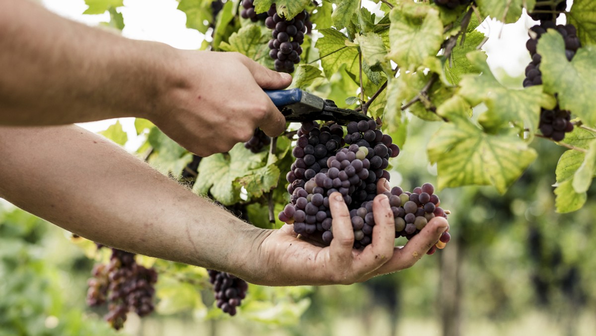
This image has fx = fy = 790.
the green leaf at (477, 155) camera distance: 62.0 centimetres
depth of the hanging grape bunch at (349, 183): 72.1 centimetres
the hanging grape bunch at (349, 183) physical width: 12.1 centimetres
